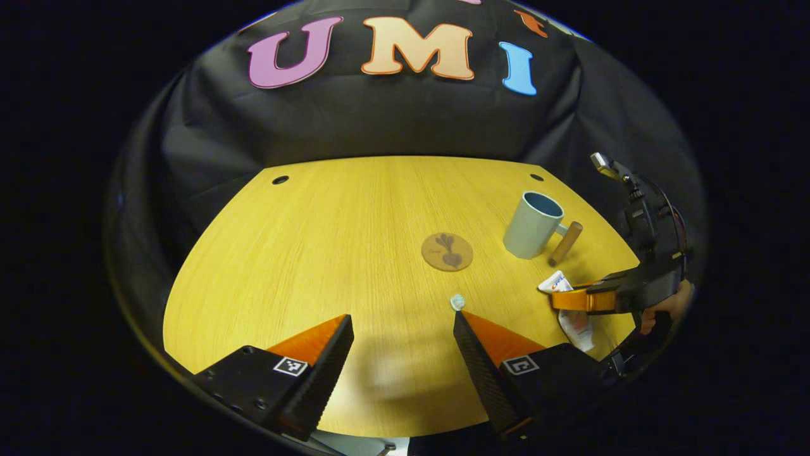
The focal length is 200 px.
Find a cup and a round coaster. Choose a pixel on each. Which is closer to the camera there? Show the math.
Cup: at (538, 216), depth ≈ 23.7 cm
Round coaster: at (445, 249), depth ≈ 30.2 cm
Depths: 23.7 < 30.2
Closer: cup
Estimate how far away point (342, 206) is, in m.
0.390
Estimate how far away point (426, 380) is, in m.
0.153
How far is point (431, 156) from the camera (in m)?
0.638
